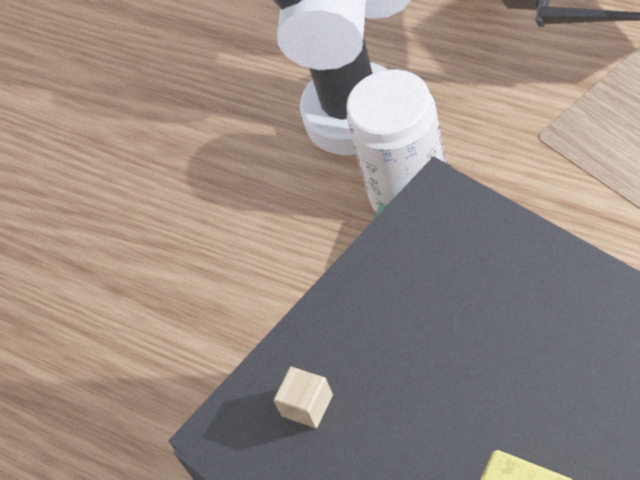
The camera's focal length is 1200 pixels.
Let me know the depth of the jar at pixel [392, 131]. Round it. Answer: 109 centimetres.
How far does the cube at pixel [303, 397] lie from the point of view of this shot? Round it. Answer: 74 centimetres.
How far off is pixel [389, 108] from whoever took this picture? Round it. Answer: 111 centimetres.
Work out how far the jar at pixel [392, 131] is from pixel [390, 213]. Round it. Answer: 27 centimetres.
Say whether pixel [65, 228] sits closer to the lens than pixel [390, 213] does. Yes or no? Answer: No.
